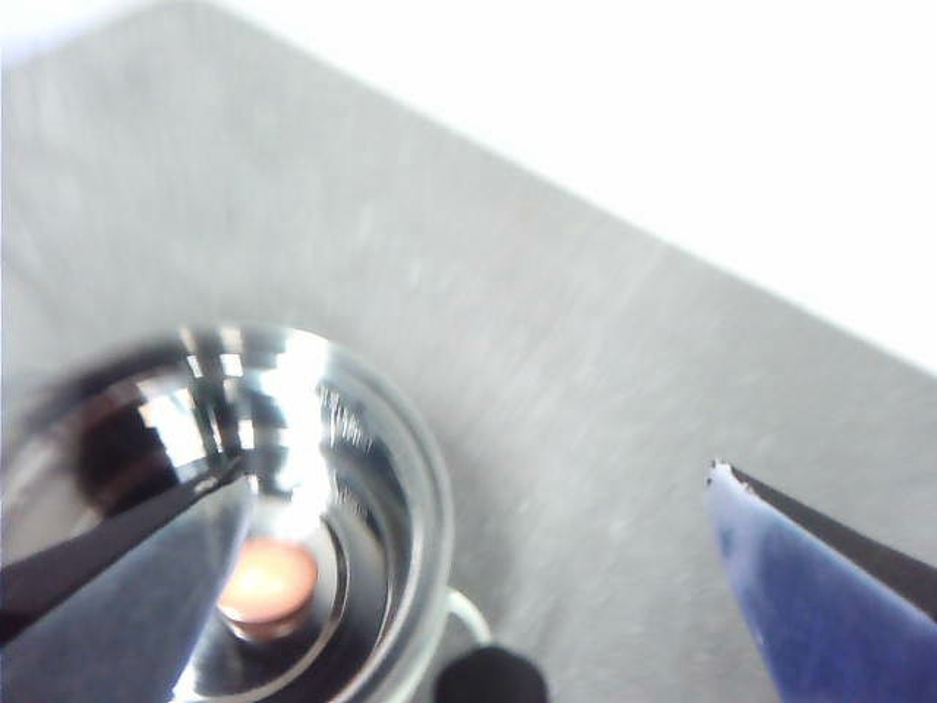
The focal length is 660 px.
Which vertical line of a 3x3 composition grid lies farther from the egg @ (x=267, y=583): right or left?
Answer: Right.
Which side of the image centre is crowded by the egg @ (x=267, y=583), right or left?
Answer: Left.
